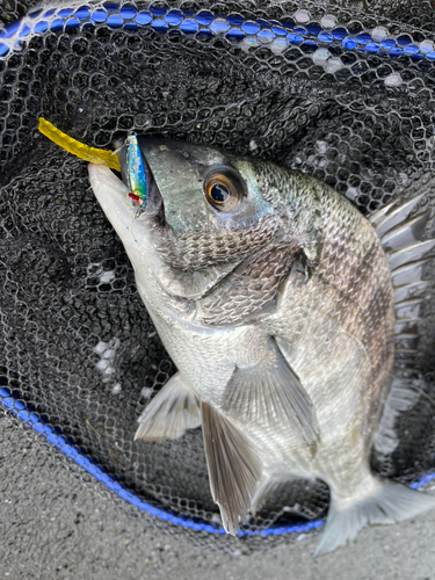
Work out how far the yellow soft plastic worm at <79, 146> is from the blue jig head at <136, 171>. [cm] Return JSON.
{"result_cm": 4}
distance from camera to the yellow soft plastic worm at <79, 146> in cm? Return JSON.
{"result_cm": 34}
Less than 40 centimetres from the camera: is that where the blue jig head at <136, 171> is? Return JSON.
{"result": true}
